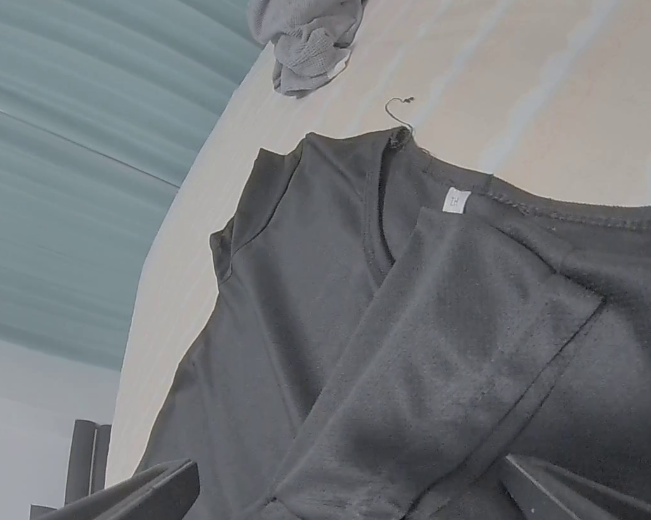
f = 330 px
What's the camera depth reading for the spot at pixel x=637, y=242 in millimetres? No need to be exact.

82

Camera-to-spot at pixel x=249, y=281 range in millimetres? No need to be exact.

281

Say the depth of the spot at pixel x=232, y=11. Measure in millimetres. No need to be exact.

1234

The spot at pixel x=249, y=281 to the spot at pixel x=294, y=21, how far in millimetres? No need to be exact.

307

